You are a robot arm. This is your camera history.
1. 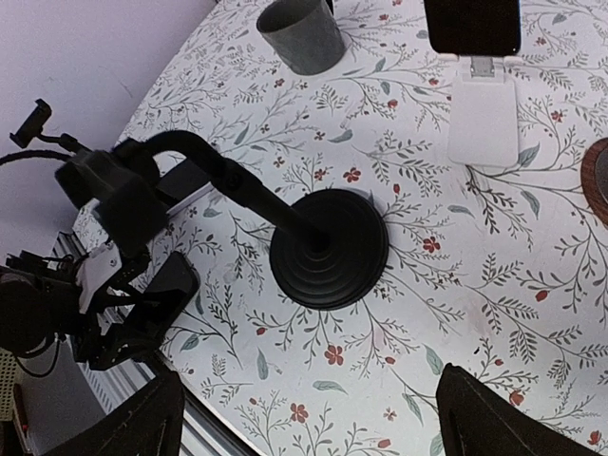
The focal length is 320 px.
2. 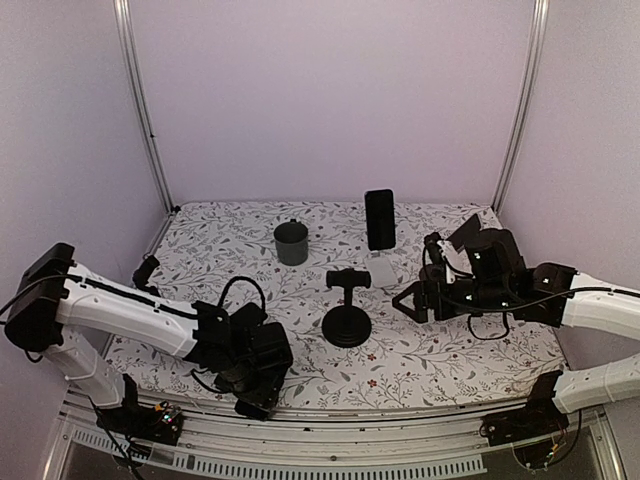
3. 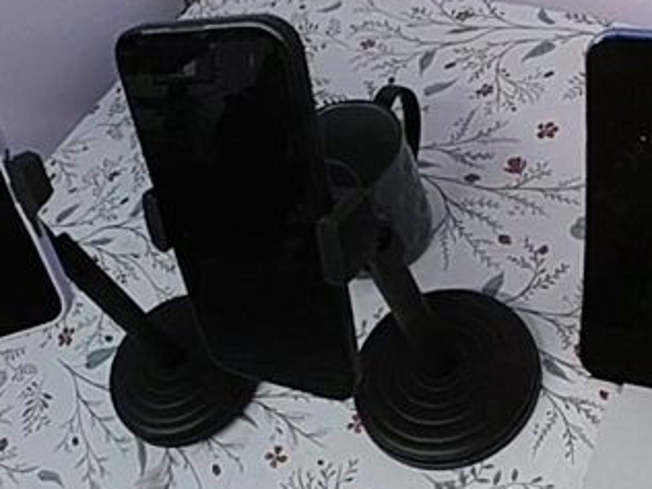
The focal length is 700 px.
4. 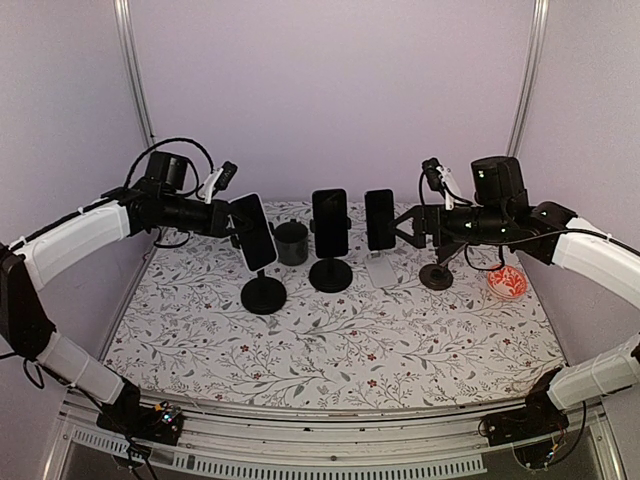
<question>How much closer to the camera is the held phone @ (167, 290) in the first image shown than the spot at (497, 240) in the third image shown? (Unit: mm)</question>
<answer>89 millimetres</answer>
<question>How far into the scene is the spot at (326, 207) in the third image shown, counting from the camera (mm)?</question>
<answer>220 millimetres</answer>
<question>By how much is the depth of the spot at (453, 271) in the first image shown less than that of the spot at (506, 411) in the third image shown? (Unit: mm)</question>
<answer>132 millimetres</answer>
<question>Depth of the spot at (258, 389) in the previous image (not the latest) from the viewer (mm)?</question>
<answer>454 millimetres</answer>
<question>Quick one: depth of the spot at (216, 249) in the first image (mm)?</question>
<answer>361 millimetres</answer>
